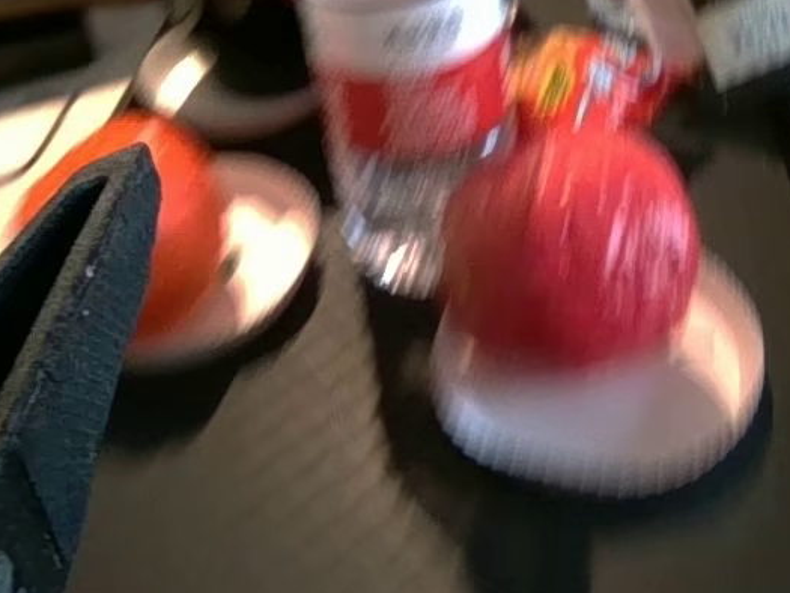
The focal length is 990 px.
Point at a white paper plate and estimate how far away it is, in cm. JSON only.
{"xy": [616, 431], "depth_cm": 32.0}
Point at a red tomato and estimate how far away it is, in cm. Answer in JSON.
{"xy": [569, 212], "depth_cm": 28.3}
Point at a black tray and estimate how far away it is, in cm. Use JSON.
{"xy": [322, 574], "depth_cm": 29.6}
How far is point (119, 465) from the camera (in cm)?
33.1
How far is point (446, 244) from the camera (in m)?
0.311
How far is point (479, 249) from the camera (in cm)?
29.4
